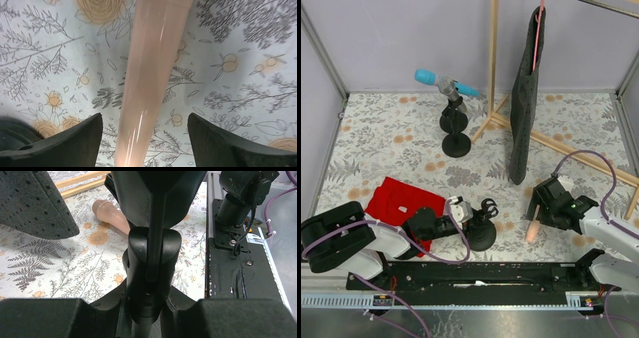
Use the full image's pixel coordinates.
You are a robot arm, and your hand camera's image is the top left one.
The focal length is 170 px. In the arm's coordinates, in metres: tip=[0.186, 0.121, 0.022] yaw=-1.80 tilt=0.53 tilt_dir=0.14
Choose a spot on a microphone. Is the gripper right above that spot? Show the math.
Microphone: pixel (150, 78)
Going straight down, the gripper lands at: (144, 116)
Gap right in the picture ≈ 0.006 m
Gap up in the picture ≈ 0.036 m
Picture right, in the arm's axes = (cos(yaw), sin(yaw)) = (cos(-1.80), sin(-1.80)) = (-0.227, -0.974)
Picture up, in the arm's axes = (-sin(yaw), cos(yaw)) = (0.974, -0.227)
Move = gap right * picture right + gap up * picture up = 0.006 * (-0.227, -0.974) + 0.036 * (0.974, -0.227) = (0.034, -0.014) m
Target = tip + move = (0.186, 0.121) + (0.034, -0.014) = (0.220, 0.107) m
Distance to move = sqrt(0.034^2 + (-0.014)^2) = 0.037 m
Lined up (within 0.02 m)? 0.037 >= 0.02, so no
